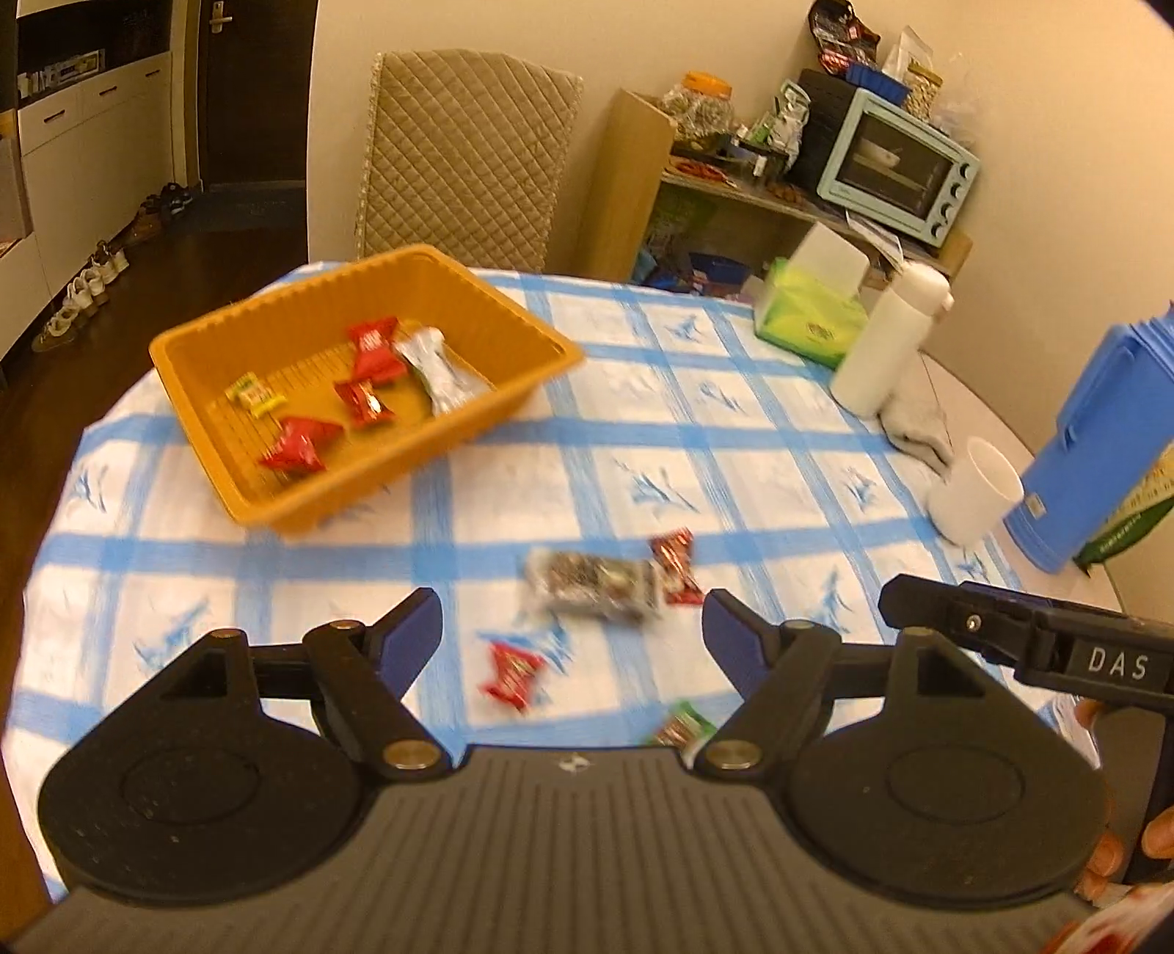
camera range to the white bottle (cm) = 50.5
depth to the white cup (cm) = 41.4
depth reading for the silvery packet (cm) = 42.1
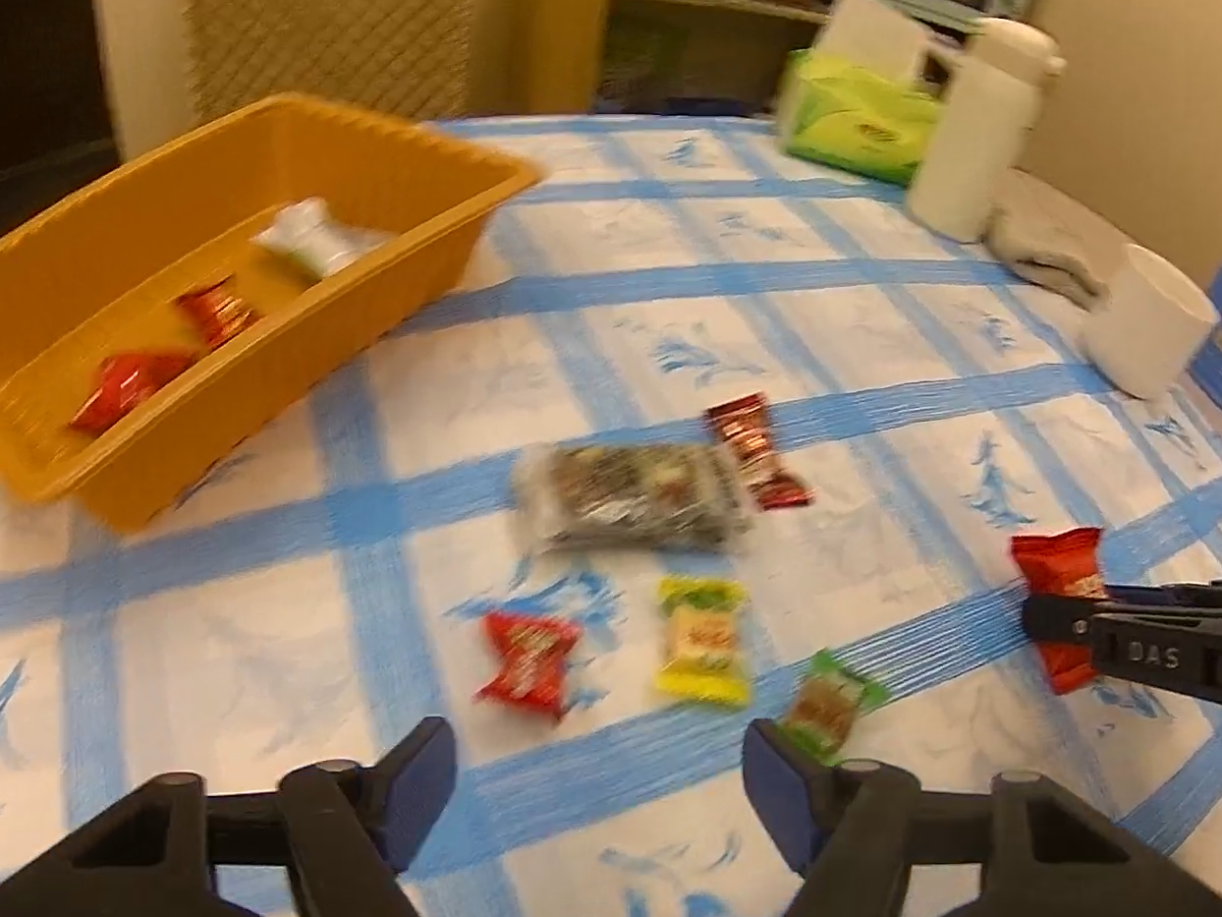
camera range to the yellow candy at [700, 645] (cm) = 23.9
depth to the dark red bar (cm) = 29.2
depth reading for the orange tray (cm) = 31.5
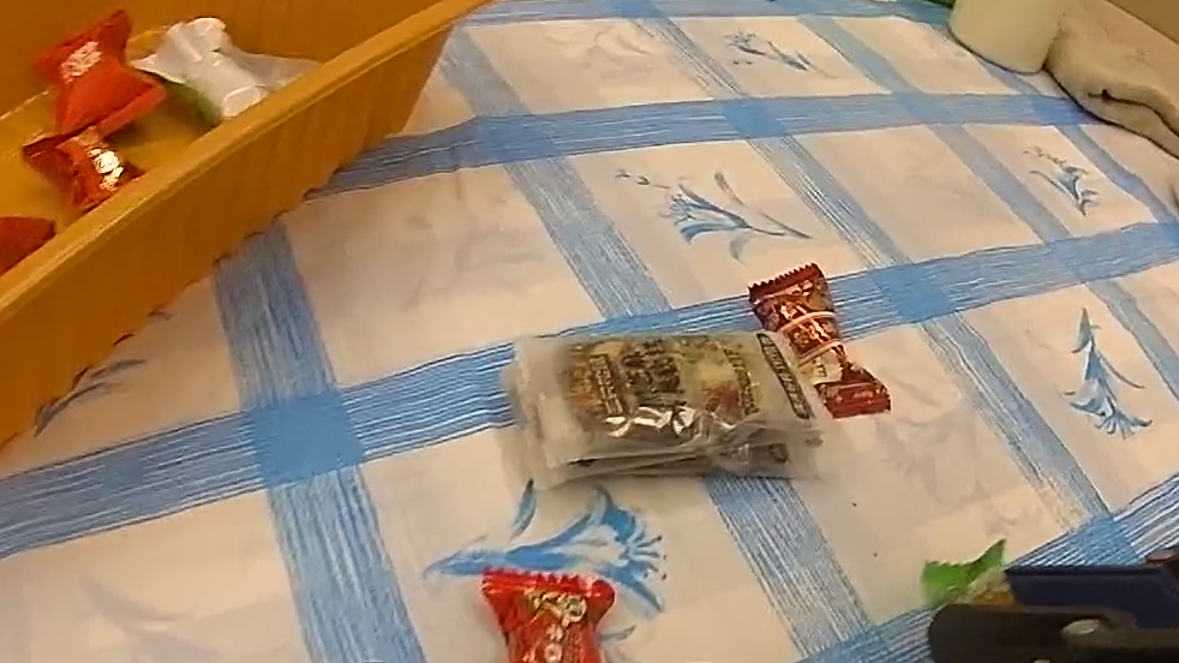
camera range to the dark snack packet (cm) = 23.1
depth to the red candy (cm) = 19.2
depth reading for the table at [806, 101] (cm) = 38.8
